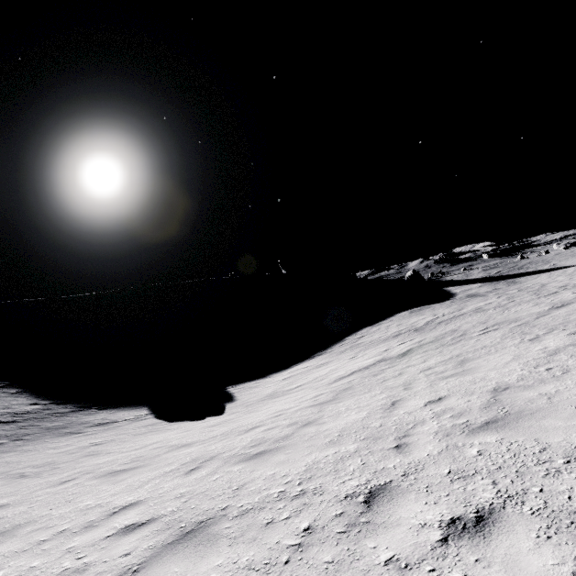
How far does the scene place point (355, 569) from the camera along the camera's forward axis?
2334 millimetres

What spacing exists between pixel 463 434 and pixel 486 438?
0.36m

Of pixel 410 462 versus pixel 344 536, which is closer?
pixel 344 536

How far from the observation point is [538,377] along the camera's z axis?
5804 millimetres

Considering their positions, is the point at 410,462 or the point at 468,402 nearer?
the point at 410,462

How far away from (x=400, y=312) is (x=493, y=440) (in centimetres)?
3777

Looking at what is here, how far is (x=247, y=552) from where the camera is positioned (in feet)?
9.33

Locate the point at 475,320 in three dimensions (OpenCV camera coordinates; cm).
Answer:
(1136, 204, 1785)

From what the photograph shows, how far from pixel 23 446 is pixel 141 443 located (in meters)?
7.34

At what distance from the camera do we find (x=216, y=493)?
4.48 metres

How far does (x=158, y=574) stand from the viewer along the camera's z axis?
111 inches

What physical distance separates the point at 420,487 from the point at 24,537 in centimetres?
598

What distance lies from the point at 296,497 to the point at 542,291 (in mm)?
26739

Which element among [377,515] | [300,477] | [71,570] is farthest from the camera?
[300,477]

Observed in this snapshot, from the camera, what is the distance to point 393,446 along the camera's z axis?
4604 mm

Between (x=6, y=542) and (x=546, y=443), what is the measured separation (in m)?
7.78

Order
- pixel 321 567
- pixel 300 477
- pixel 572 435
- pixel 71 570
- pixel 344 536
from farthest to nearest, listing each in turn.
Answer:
1. pixel 300 477
2. pixel 572 435
3. pixel 71 570
4. pixel 344 536
5. pixel 321 567

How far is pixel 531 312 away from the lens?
1478 centimetres

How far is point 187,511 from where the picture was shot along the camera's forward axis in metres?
4.09

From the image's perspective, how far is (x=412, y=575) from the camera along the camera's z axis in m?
2.15

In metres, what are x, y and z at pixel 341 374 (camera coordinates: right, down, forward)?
(2.81, 4.59, 15.38)

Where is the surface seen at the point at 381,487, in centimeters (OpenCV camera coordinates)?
(110, 238, 348)

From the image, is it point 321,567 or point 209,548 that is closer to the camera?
point 321,567
